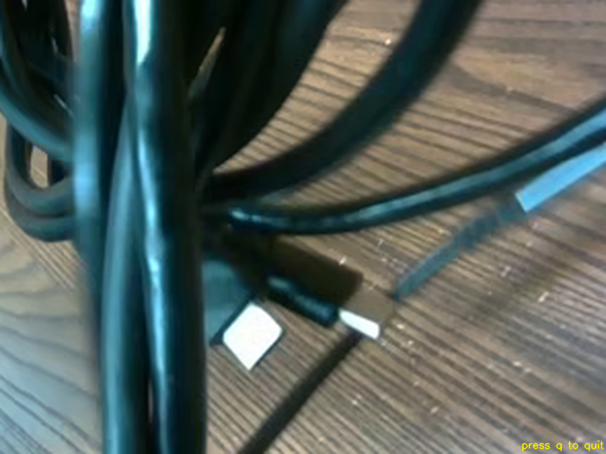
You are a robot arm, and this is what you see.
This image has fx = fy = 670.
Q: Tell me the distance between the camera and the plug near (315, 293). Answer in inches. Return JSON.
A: {"answer_in": 9.4}
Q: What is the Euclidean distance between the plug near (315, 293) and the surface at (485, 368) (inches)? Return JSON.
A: {"answer_in": 2.5}
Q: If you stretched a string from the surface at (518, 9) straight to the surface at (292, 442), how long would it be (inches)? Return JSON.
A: {"answer_in": 6.3}
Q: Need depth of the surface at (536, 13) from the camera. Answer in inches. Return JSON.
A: {"answer_in": 9.4}
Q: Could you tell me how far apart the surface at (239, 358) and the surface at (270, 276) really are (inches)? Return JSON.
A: {"answer_in": 1.3}
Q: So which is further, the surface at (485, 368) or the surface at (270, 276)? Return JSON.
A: {"answer": "surface at (270, 276)"}
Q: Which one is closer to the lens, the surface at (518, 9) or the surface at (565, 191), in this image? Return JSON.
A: {"answer": "surface at (565, 191)"}
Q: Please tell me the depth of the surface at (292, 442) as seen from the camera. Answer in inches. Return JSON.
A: {"answer_in": 8.7}
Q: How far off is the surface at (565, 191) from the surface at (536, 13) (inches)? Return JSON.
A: {"answer_in": 2.6}
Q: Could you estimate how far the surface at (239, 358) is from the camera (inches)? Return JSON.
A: {"answer_in": 9.7}
